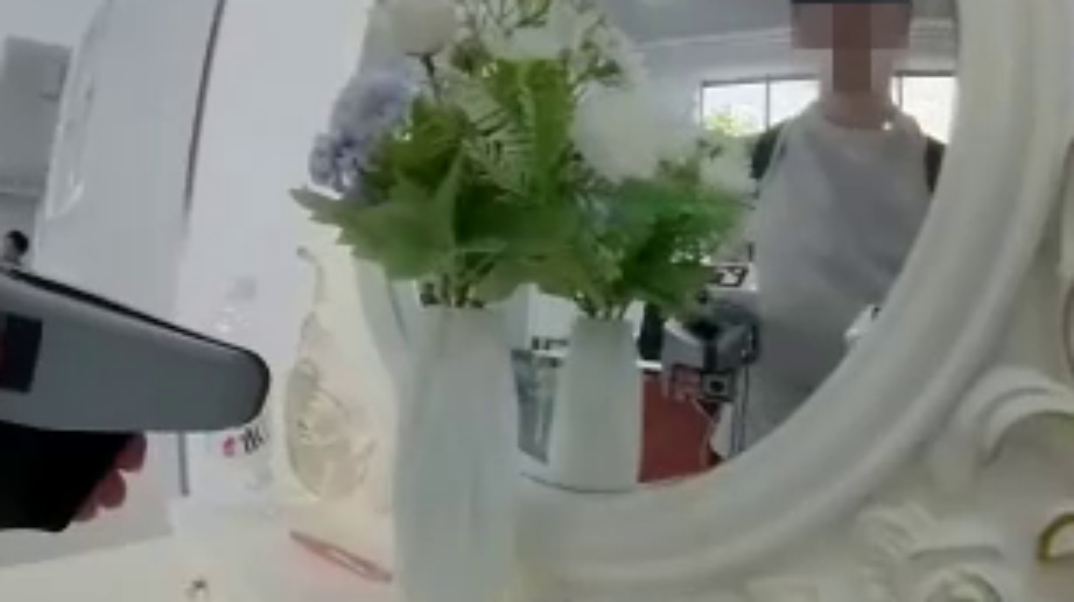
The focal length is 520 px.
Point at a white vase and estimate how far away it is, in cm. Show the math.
Pixel: (449, 442)
Opposite edges: (397, 465), (516, 465)
Span in the image = 516 − 397 = 119 px
Actual span ≈ 6.4 cm
Distance from the camera = focal length × actual span / span in the image = 520 × 6.4 / 119 = 28.0 cm
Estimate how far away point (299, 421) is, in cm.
46.6
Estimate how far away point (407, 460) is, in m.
0.269
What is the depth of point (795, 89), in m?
0.283
